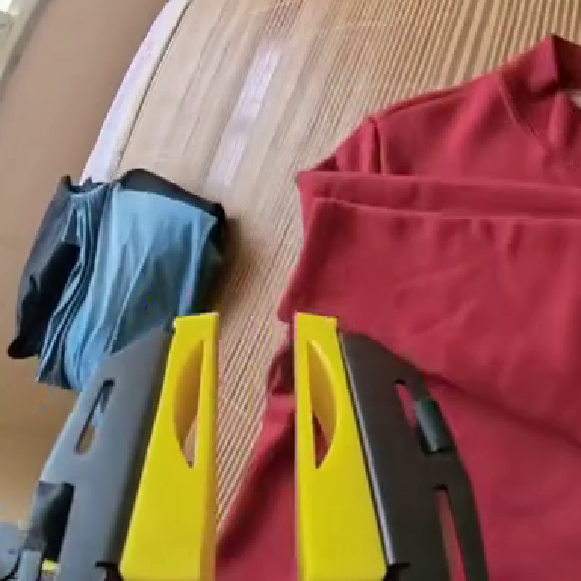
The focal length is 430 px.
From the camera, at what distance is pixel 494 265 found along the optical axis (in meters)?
0.259

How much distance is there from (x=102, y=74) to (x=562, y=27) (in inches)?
55.85

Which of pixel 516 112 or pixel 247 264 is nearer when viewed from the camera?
pixel 516 112

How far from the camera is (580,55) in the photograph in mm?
255

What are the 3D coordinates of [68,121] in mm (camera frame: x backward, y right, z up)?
(-1275, -733, 592)

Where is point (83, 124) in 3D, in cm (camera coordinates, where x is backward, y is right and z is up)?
(-131.0, -69.2, 58.7)

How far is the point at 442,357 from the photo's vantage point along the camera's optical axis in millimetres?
262

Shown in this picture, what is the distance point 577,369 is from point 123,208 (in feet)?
1.667

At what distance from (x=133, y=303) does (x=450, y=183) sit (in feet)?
1.157

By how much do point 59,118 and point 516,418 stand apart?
59.66 inches

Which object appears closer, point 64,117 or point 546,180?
point 546,180

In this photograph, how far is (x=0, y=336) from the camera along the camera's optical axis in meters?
1.357

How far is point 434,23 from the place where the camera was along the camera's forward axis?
366 millimetres

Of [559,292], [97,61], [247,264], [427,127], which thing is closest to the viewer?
[559,292]

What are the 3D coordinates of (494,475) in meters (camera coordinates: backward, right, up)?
(-0.229, 0.126, -0.108)

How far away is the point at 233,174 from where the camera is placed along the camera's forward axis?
51.1cm

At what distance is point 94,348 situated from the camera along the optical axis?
0.493m

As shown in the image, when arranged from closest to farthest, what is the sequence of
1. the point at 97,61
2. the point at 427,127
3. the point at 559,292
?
1. the point at 559,292
2. the point at 427,127
3. the point at 97,61

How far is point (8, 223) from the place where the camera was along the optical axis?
4.138 ft

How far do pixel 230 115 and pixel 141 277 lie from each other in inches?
9.99

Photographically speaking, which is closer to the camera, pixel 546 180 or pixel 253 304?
pixel 546 180

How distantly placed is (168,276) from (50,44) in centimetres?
123.0

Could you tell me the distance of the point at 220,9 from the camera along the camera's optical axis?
0.676 meters
